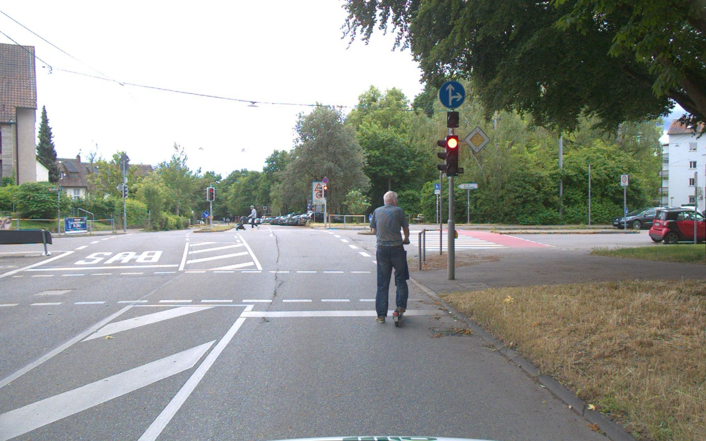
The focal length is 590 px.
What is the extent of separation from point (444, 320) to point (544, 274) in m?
5.72

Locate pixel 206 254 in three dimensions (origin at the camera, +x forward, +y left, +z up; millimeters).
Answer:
(20418, 5251, -1219)

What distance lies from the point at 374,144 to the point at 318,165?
11.8 metres

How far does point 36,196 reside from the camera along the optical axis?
35558 mm

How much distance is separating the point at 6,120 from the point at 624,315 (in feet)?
152

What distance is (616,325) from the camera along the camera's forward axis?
6486 mm

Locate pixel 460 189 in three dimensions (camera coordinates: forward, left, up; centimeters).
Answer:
(4535, -778, 201)

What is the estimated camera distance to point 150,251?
21.7 metres

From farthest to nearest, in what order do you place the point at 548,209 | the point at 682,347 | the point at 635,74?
the point at 548,209, the point at 635,74, the point at 682,347

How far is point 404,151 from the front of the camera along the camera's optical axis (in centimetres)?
6329

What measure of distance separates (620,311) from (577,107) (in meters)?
12.5

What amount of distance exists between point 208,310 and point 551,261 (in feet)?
35.7

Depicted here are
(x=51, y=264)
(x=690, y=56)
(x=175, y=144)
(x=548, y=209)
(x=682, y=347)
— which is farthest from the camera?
(x=175, y=144)

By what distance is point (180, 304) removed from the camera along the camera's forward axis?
32.6ft

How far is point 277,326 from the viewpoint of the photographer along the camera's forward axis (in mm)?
8224

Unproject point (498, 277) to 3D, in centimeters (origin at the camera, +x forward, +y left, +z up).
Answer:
(1336, -315, -129)

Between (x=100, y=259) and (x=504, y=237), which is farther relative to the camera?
(x=504, y=237)

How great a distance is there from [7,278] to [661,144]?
156 feet

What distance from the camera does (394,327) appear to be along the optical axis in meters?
8.19

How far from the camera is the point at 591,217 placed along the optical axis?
4416 cm

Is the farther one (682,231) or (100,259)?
(682,231)

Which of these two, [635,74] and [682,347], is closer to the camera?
[682,347]

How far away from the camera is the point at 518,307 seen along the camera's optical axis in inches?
317
